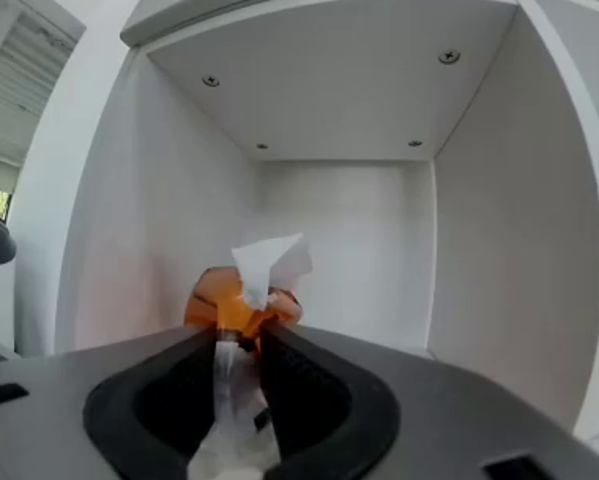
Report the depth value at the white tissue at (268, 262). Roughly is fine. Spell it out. Eleven centimetres
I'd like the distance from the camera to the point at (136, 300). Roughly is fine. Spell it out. Sixteen centimetres
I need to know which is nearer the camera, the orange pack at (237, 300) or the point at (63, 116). The orange pack at (237, 300)
